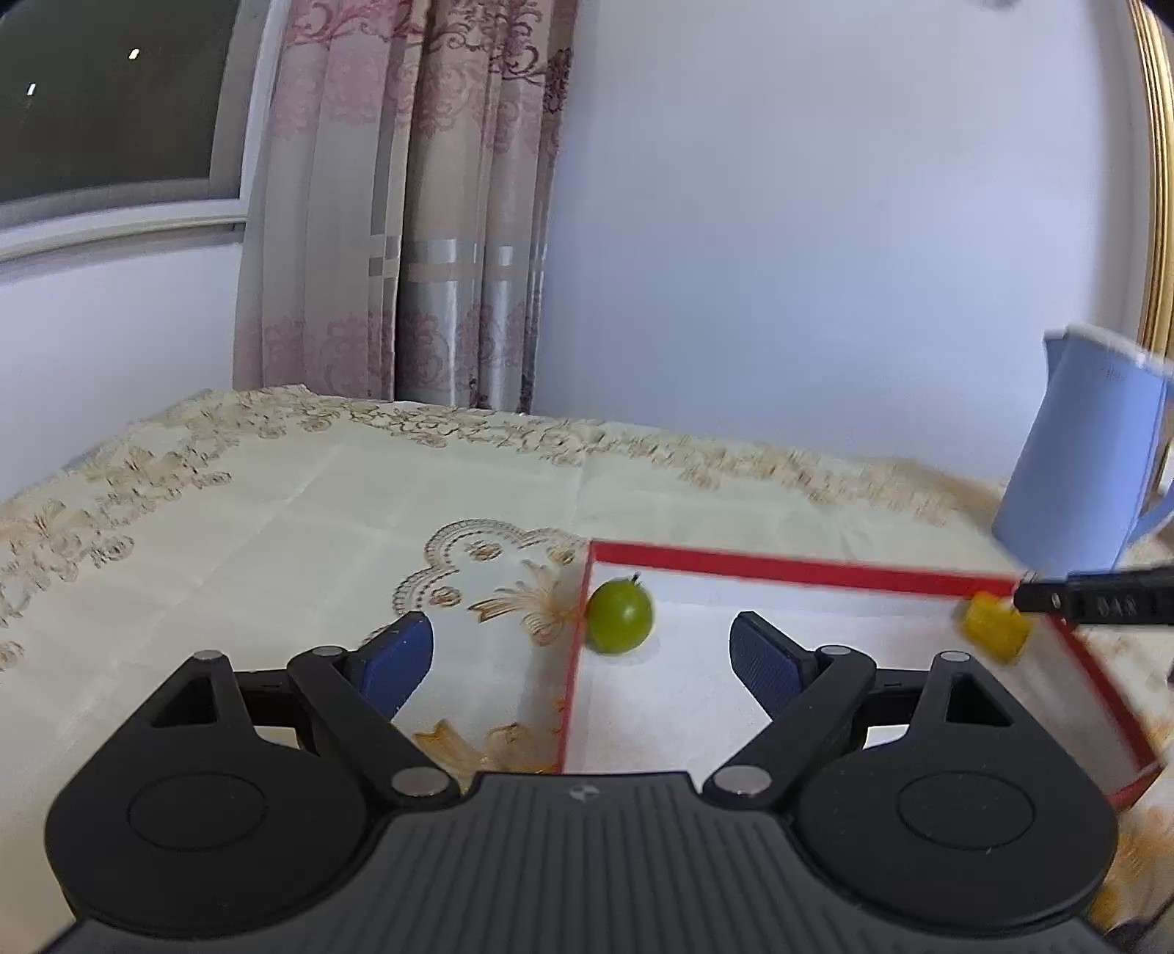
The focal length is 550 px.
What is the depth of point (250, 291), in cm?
71.5
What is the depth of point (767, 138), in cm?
93.7
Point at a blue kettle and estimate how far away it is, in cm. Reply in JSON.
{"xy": [1054, 485], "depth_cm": 36.1}
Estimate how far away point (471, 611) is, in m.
0.283
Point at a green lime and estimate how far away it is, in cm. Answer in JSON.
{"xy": [621, 604], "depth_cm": 25.4}
